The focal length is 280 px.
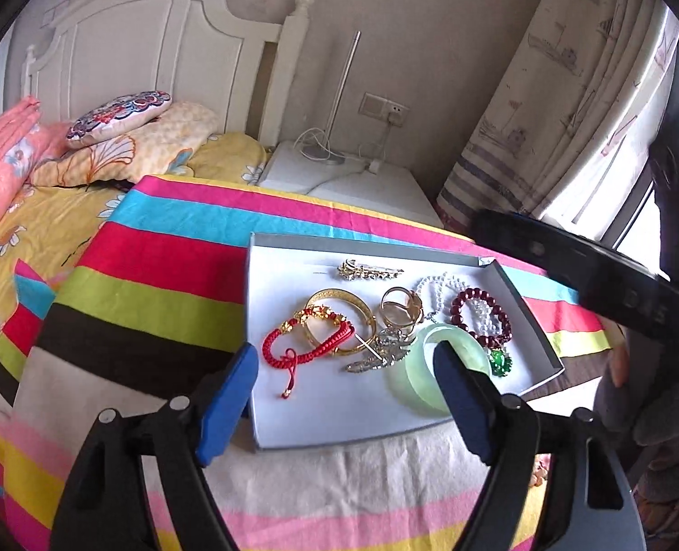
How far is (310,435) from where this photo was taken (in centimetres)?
15.0

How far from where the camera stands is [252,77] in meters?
0.75

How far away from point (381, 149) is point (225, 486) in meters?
1.09

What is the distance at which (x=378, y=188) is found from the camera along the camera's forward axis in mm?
806

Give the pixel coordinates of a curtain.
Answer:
(574, 104)

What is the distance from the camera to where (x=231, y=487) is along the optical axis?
4.50 inches

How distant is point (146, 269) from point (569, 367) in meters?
0.49

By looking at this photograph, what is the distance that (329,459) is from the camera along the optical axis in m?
0.14

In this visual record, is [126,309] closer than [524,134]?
Yes

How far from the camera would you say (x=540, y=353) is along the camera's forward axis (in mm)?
239

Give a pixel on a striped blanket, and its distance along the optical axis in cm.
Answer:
[166, 267], 21.0 cm

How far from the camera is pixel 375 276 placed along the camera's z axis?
26.7 centimetres

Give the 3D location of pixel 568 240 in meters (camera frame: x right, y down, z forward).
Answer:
(0.091, -0.014, 0.083)

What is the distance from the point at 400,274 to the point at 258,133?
2.837 ft

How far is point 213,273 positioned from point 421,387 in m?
0.19

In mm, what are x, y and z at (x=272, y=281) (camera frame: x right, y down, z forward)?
(-56, 5, 225)

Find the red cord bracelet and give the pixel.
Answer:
(302, 349)

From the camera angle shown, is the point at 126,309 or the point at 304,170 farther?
the point at 304,170

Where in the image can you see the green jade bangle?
(424,376)

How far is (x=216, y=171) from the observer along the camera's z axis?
2.196 ft

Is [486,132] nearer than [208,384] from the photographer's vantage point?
No

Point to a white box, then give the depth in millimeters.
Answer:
[311,412], 161 millimeters
